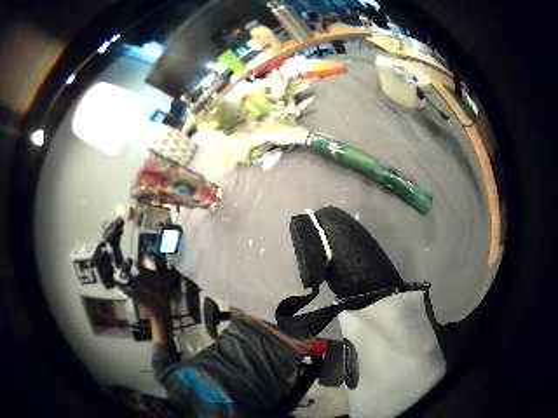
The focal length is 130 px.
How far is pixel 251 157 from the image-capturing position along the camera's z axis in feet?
0.983

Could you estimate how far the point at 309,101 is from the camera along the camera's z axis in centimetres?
25.6

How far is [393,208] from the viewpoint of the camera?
141 millimetres

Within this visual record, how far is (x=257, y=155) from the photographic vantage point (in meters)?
0.296
